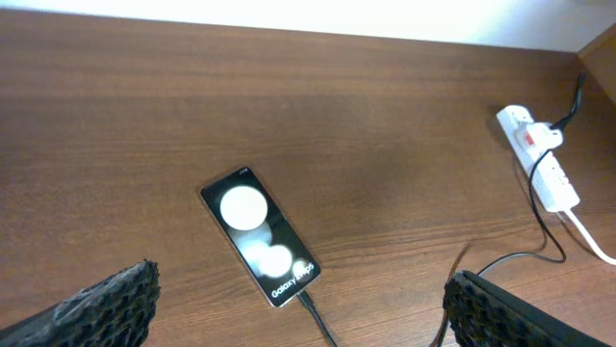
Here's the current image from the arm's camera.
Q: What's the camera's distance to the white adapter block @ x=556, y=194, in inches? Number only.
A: 20.6
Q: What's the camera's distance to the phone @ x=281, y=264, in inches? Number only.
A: 14.4
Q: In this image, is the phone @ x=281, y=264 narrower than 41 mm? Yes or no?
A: no
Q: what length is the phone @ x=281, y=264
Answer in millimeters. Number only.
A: 164
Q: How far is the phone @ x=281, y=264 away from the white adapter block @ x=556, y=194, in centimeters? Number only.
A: 48.3
